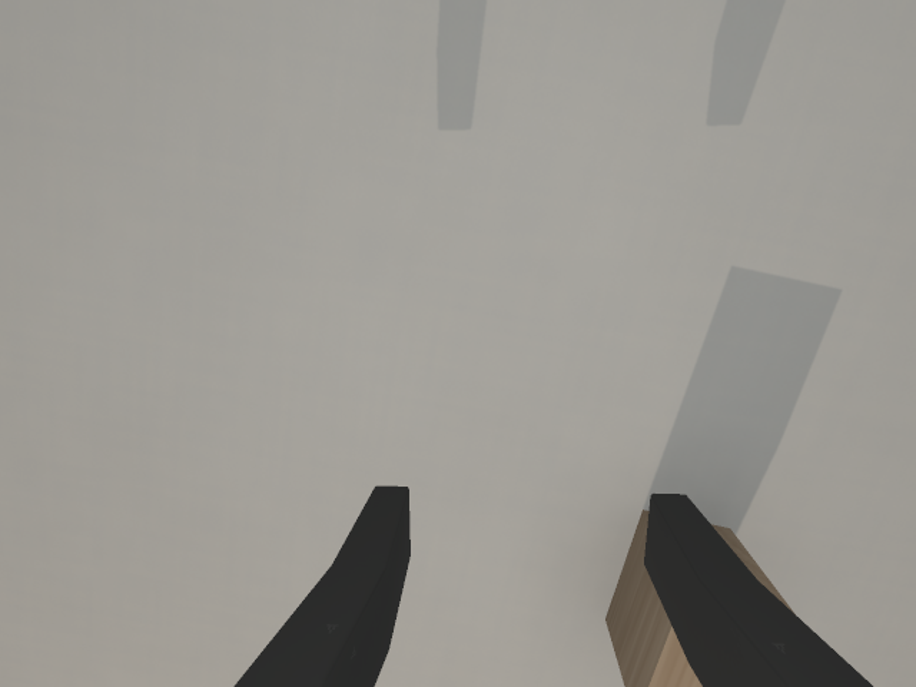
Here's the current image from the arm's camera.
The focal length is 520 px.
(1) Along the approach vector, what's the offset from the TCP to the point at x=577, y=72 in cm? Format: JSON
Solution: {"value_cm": 4.4}
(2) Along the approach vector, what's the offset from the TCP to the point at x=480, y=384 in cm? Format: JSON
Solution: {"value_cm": 4.5}
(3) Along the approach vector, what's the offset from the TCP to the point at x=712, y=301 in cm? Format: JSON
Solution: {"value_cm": 4.5}
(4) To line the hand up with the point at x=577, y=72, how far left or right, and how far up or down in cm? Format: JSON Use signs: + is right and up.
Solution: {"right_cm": 1.3, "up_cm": 10.6}
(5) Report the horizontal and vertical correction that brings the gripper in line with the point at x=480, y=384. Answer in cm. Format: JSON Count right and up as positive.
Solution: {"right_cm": -1.2, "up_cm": 1.9}
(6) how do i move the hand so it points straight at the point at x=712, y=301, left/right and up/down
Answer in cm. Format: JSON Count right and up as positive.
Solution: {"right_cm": 5.5, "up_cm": 4.6}
